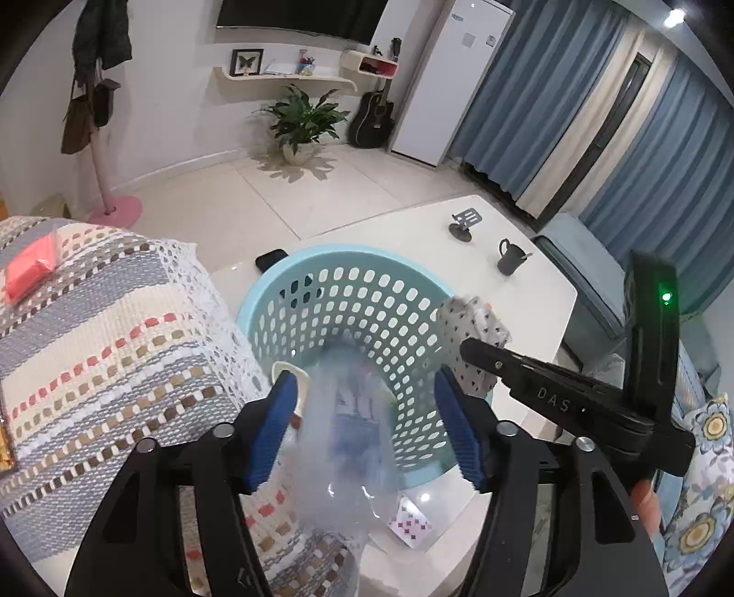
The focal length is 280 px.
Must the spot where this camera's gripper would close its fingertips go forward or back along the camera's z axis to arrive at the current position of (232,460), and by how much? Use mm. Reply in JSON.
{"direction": "back", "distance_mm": 67}

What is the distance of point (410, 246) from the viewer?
0.806 meters

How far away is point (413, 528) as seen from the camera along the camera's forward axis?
360mm

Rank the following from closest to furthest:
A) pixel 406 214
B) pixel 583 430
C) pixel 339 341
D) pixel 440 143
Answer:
pixel 583 430 → pixel 339 341 → pixel 406 214 → pixel 440 143

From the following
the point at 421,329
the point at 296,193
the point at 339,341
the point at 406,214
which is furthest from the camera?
the point at 296,193

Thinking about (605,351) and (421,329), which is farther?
(605,351)

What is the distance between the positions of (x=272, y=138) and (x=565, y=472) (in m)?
2.077

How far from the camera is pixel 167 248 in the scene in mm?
173

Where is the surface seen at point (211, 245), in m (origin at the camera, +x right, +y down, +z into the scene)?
(-0.685, -0.259, 1.090)

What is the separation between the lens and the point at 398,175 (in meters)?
1.979

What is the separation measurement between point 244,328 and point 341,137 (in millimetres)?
2283

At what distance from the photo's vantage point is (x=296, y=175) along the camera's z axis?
1.586 meters

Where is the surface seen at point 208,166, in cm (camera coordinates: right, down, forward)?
(-100.3, -86.8, 141.5)

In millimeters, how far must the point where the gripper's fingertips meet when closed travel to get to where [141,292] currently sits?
155

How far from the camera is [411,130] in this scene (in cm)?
204.4

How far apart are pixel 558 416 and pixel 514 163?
103.74 inches

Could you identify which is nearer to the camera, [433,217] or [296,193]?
[433,217]

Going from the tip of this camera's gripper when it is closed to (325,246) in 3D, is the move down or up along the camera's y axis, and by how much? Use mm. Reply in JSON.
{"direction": "up", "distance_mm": 104}

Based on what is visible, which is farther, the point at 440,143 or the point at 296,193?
the point at 440,143

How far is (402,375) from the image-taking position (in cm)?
43.1

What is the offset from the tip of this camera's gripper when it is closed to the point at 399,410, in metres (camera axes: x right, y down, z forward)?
(0.048, 0.124, 0.275)

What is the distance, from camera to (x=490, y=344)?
201 mm

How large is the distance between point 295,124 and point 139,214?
3.277 feet

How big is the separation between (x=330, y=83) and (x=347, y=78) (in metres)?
0.177

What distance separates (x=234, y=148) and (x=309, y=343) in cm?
167.9

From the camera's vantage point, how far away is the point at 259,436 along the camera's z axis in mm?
73

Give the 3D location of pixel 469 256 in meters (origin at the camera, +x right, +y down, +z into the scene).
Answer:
(0.333, -0.160, 0.879)
